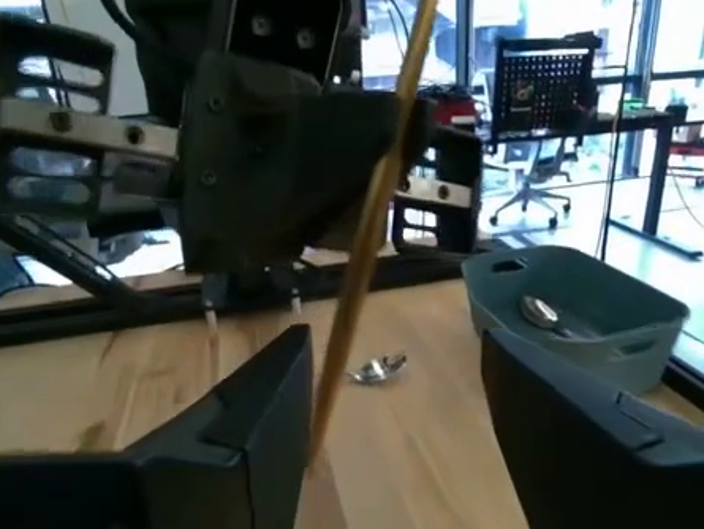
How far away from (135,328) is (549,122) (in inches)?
88.73

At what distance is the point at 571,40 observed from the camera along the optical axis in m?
2.260

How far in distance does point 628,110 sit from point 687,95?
199.7cm

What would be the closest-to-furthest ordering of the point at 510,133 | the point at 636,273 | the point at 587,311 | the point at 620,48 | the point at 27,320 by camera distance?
the point at 587,311
the point at 27,320
the point at 510,133
the point at 636,273
the point at 620,48

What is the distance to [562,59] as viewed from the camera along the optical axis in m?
2.283

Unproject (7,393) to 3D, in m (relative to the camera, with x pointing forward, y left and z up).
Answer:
(0.526, 0.352, -0.132)

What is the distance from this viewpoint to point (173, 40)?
0.786 feet

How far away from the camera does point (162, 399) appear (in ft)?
1.643

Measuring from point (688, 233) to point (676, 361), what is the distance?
3.379 metres

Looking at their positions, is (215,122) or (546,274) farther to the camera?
(546,274)

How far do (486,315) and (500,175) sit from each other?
3.388 m

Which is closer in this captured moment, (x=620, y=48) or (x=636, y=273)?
(x=636, y=273)

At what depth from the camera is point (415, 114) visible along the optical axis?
0.397 feet

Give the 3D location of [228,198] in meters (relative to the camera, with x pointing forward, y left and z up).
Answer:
(0.159, 0.038, 0.020)

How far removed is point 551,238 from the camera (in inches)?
129.03

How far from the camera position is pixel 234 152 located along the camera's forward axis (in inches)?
6.25

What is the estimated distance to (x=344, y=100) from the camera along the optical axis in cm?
12.9

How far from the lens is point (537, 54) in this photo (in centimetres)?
225.4

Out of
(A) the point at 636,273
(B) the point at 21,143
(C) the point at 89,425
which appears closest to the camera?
(B) the point at 21,143

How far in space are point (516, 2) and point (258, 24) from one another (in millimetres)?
3925

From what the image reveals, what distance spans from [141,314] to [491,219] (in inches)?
127.63

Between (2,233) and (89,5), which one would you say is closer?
(2,233)

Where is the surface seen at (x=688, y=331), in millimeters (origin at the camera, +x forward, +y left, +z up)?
(2191, -1470, -293)
